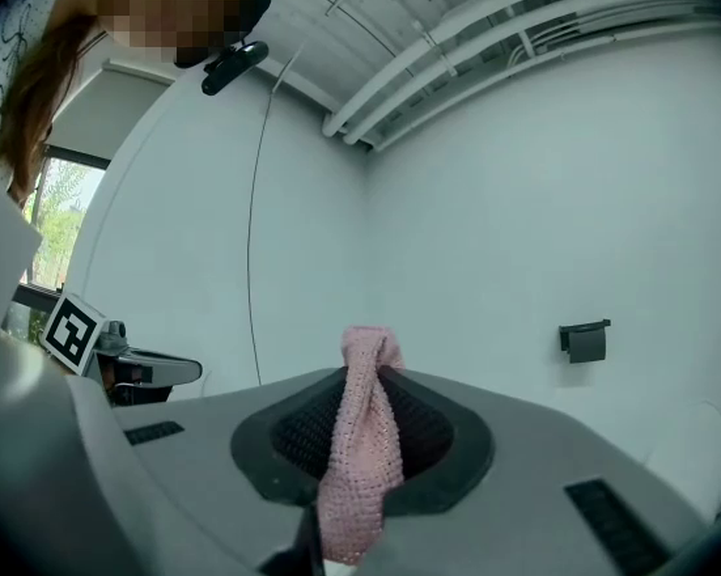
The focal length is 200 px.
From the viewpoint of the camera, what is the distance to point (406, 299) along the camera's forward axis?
3.777 feet

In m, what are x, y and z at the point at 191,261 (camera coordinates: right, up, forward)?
(-0.696, 0.098, 0.673)

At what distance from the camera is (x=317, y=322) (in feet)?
3.505

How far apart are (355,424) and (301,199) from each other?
121.4 cm

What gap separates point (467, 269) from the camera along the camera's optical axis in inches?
35.33

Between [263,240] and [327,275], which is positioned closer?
[263,240]

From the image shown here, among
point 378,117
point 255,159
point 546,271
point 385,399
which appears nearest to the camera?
point 385,399

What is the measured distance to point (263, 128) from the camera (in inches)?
36.46

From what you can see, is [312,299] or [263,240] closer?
[263,240]

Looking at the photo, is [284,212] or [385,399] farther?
[284,212]

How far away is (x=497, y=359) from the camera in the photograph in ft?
2.430

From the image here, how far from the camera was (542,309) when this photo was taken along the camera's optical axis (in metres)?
0.631

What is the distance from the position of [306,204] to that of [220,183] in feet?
1.620

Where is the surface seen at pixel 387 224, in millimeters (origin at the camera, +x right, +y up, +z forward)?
(193, 444, 1336)

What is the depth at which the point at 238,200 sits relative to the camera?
83.0 centimetres

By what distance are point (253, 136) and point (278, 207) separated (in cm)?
47.8

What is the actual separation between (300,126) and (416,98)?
3.313ft

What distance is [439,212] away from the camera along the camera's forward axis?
3.446ft

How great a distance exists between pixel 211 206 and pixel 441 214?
3.900ft

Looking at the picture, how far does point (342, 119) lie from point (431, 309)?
140.2 cm

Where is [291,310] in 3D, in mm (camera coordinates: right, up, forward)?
(-348, -118, 971)

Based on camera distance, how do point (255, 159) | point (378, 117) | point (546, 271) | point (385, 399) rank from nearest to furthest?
point (385, 399) → point (546, 271) → point (255, 159) → point (378, 117)

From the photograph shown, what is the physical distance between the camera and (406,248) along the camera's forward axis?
119.7cm
